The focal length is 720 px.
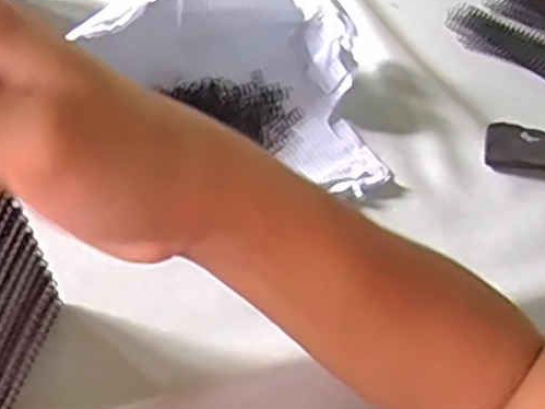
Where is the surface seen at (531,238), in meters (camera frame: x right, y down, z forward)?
(0.225, 0.030, 0.622)

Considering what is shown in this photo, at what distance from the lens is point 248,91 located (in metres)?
0.731

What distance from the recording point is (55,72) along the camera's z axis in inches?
6.70

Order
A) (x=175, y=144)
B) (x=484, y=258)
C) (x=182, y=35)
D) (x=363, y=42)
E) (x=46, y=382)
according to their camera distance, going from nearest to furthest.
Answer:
(x=175, y=144)
(x=46, y=382)
(x=484, y=258)
(x=182, y=35)
(x=363, y=42)

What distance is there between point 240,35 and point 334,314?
0.511 metres

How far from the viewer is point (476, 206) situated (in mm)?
640

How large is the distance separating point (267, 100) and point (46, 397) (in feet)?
1.218

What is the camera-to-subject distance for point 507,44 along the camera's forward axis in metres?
0.820

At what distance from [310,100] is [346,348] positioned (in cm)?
47.5

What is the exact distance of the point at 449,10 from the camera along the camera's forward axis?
2.823 feet

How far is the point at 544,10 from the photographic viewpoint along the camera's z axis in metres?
0.869

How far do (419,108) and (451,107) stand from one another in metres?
0.032

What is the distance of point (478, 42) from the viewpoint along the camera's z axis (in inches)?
32.71

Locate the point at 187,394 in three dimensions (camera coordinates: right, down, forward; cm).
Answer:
(-6.0, 13.5, 51.6)

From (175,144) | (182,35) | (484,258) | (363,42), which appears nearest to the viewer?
(175,144)

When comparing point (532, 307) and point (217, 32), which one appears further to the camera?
point (217, 32)

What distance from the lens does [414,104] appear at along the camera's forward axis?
743 millimetres

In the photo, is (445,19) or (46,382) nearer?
(46,382)

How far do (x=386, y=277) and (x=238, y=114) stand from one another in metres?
0.470

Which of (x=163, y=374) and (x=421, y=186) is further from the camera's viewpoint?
(x=421, y=186)

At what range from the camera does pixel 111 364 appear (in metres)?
0.486

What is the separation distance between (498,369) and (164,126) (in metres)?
0.186

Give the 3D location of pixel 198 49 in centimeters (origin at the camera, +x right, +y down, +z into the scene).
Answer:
(-7.3, -15.3, 71.3)
